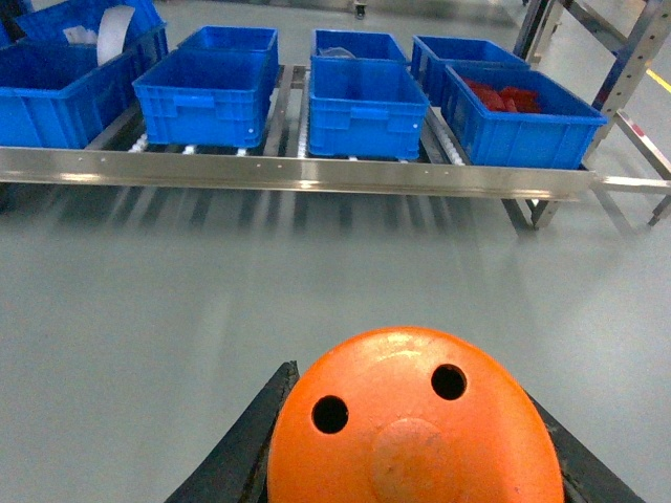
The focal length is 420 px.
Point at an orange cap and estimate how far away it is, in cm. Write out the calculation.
Pixel: (414, 419)
Endpoints: (279, 414), (539, 414)
Apparent span = 539 − 279 = 260 px
True span ≈ 4.4 cm
Distance from the camera = focal length × true span ÷ apparent span = 420 × 4.4 ÷ 260 = 7.1 cm
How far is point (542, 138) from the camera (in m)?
1.20
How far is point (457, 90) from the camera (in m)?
1.36
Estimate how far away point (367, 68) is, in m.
1.46
